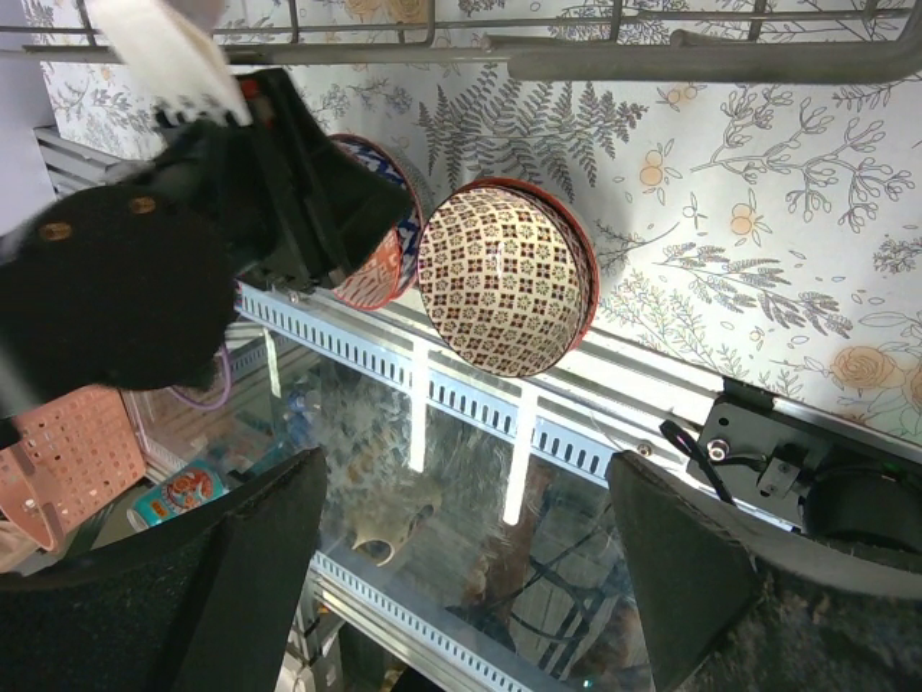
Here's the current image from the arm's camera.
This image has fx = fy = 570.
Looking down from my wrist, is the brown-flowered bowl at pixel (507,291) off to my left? No
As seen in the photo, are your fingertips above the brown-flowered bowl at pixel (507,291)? No
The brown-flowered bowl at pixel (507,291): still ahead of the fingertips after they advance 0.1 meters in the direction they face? Yes
